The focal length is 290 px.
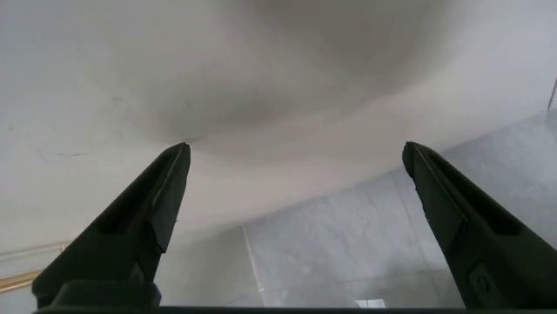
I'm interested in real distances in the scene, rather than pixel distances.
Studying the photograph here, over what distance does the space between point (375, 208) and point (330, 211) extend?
0.445 feet

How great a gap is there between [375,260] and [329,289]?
0.595 ft

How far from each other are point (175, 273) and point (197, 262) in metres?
0.074

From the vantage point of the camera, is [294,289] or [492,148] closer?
[492,148]

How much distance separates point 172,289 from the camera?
768 mm

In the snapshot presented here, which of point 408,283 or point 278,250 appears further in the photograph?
point 278,250

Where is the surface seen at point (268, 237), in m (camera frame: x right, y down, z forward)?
(-0.030, 0.279, 0.974)

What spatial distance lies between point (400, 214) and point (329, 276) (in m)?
0.287

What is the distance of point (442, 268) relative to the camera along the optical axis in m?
0.606

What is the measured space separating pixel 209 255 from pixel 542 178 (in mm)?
816

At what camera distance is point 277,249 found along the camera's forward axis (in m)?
0.946

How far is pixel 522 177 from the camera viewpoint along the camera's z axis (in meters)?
0.514

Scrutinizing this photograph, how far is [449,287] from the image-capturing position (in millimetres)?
597

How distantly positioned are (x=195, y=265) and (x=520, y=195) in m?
0.792

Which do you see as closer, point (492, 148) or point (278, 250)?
point (492, 148)

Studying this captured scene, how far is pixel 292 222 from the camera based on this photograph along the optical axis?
0.896m

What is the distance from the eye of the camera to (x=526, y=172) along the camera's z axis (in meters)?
0.510

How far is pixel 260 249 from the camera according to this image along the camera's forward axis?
100.2cm

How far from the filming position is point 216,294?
0.846 metres

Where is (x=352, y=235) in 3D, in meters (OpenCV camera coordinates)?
(0.199, 0.211, 0.756)

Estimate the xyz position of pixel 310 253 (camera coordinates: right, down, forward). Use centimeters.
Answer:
(9.9, 29.3, 85.5)
